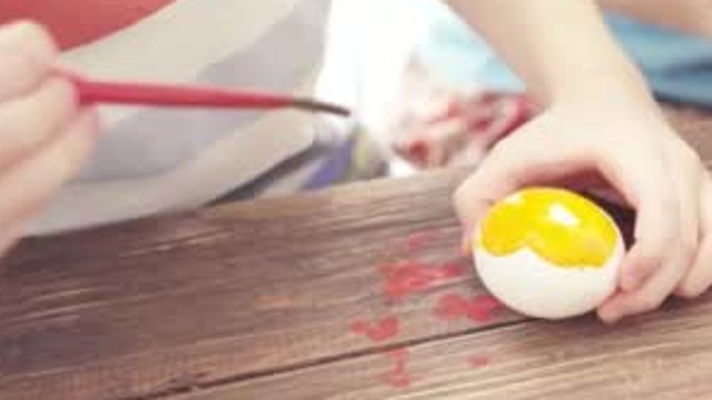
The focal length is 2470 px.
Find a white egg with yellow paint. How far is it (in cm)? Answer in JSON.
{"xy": [548, 253], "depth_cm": 86.6}
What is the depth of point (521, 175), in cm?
91.7
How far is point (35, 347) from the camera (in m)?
0.862
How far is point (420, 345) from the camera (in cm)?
86.3
